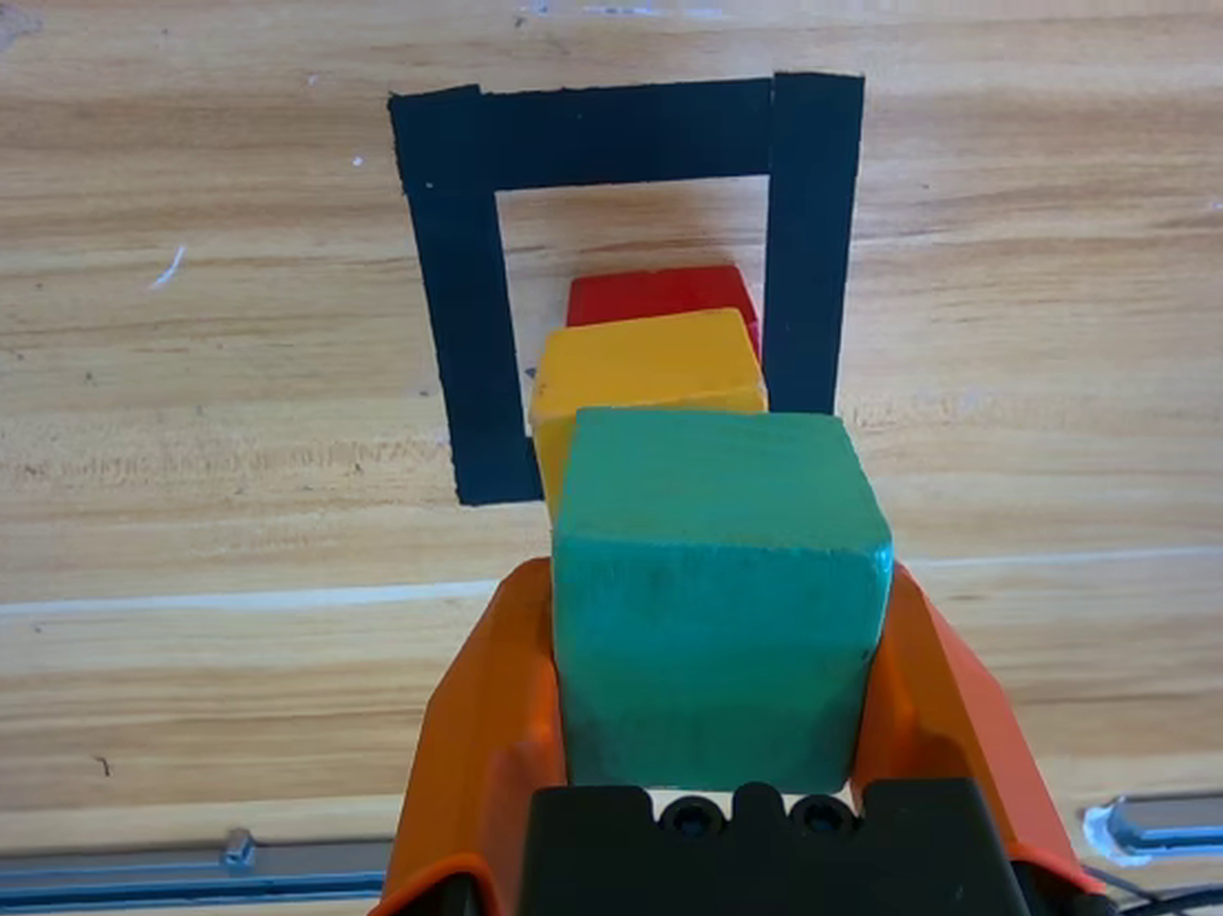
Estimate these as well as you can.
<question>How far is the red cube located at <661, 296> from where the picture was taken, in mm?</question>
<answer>The red cube located at <661, 296> sits about 192 mm away.</answer>
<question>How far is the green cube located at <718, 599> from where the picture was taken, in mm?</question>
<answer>The green cube located at <718, 599> sits about 107 mm away.</answer>
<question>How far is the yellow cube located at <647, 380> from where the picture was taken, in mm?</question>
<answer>The yellow cube located at <647, 380> sits about 146 mm away.</answer>
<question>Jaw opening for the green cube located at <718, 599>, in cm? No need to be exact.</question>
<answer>4 cm or so.</answer>
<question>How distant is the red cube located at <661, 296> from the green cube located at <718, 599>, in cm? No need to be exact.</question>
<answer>The distance is about 10 cm.</answer>
